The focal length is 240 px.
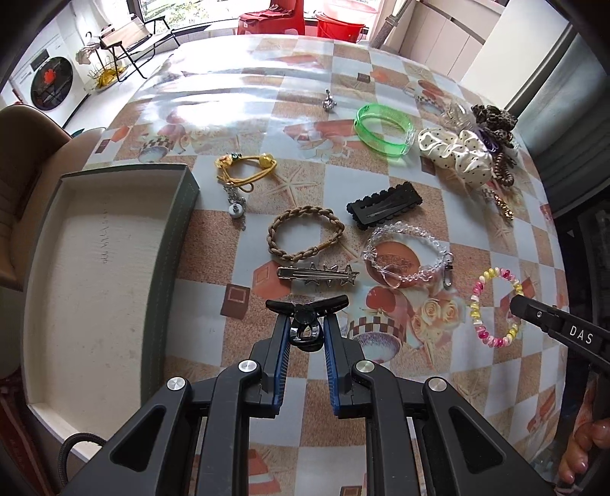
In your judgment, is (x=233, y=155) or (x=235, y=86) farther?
(x=235, y=86)

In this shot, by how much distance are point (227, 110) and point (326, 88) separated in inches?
5.32

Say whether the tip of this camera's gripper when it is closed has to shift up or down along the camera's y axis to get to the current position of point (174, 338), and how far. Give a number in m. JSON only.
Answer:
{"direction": "down", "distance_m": 0.029}

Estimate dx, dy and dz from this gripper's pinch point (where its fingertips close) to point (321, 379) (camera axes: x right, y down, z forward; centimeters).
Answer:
(1.1, 5.6, 3.4)

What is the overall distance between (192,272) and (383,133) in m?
0.256

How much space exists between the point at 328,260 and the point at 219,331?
0.105 meters

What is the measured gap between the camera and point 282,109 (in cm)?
23.9

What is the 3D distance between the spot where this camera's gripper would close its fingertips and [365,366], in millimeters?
56

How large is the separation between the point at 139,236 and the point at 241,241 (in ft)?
0.331

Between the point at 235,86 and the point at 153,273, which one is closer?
the point at 153,273

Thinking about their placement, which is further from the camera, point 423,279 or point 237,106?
point 237,106

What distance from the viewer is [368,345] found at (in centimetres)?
17.5

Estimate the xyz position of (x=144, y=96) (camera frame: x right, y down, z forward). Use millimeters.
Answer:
(-262, -264, 238)

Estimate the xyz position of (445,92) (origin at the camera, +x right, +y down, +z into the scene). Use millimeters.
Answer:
(254, -311, 296)

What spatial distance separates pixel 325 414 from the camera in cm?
15.7

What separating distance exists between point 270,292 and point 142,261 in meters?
0.120

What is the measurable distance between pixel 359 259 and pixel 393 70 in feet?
1.194

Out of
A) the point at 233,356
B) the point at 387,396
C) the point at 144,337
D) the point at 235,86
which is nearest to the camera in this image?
the point at 387,396

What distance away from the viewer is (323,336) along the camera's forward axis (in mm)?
116

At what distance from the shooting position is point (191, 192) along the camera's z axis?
7.23 inches

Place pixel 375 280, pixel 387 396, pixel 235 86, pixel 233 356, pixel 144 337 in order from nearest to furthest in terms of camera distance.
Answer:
pixel 387 396 → pixel 144 337 → pixel 233 356 → pixel 375 280 → pixel 235 86

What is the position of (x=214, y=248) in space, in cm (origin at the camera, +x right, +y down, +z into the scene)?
(-7.8, -1.0, 18.6)

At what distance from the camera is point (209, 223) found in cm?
19.2

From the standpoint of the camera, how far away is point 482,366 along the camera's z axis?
0.177 meters

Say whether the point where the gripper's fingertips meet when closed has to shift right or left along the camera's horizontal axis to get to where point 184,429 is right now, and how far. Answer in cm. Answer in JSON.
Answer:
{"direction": "left", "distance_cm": 3.9}

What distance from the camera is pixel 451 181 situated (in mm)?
234

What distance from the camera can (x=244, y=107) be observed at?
0.236 m
